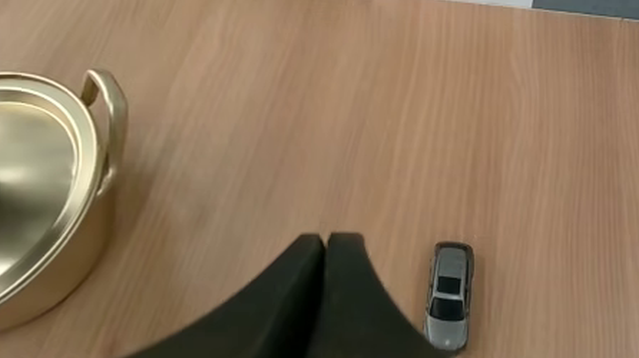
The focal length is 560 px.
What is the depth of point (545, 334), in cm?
33.6
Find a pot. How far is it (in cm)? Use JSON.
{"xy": [30, 228], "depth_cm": 31.1}
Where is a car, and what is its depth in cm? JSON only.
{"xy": [449, 295], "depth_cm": 33.0}
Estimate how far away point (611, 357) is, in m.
0.327
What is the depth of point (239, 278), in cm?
35.9
